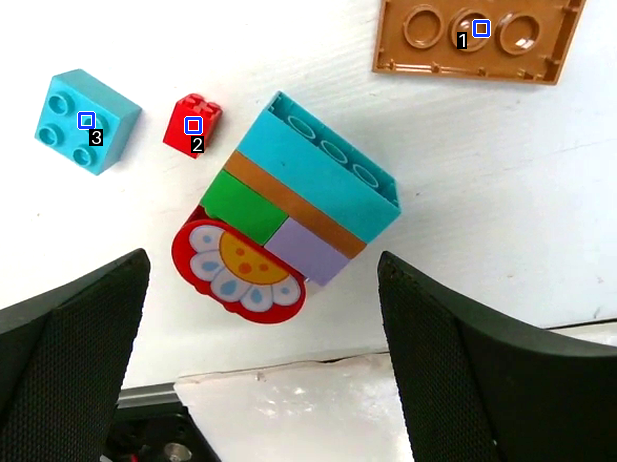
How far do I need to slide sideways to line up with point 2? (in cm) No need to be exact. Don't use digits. Left: three centimetres.
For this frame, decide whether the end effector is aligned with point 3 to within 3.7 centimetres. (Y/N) N.
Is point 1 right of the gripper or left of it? Right.
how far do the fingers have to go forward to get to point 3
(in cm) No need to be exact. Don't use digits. Five centimetres.
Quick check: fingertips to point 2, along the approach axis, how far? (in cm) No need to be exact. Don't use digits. Five centimetres.
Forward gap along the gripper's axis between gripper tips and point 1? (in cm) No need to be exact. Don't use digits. Six centimetres.
